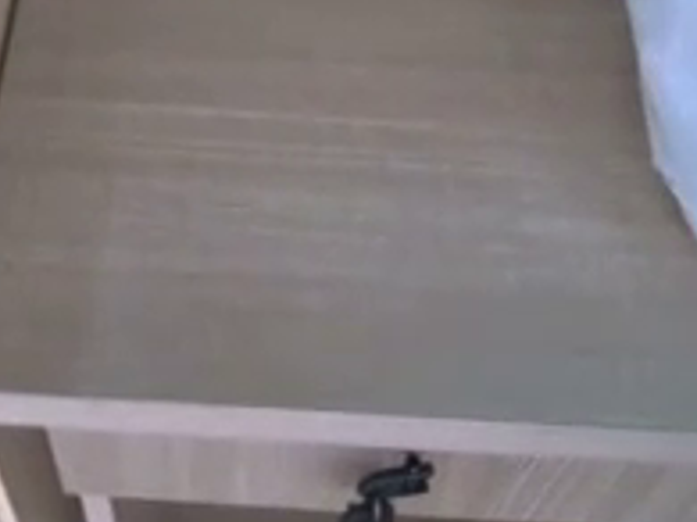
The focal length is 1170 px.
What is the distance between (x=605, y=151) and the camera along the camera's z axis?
50.5cm

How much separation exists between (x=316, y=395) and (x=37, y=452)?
23.0 cm

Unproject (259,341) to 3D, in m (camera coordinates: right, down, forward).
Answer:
(-0.032, 0.030, 0.439)

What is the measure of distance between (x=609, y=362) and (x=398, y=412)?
0.083 meters

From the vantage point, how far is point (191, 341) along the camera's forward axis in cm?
43.5

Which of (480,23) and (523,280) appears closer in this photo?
(523,280)

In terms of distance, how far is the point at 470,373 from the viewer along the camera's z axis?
17.42 inches

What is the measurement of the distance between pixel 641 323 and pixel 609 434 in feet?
0.159

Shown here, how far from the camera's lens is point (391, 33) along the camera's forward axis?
0.526 metres

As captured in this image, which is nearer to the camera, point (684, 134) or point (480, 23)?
point (684, 134)

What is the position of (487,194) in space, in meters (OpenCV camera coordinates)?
(0.056, -0.026, 0.487)

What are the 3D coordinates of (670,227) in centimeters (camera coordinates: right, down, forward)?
(12.7, -1.3, 48.8)

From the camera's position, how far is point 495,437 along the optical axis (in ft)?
1.443

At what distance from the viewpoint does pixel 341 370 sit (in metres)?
0.437

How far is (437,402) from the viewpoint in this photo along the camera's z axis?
435 mm

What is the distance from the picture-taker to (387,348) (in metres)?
0.444

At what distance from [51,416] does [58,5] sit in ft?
0.632

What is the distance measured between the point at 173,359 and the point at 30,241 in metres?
0.075

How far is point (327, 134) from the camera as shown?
1.616 feet

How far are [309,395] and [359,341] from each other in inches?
1.17
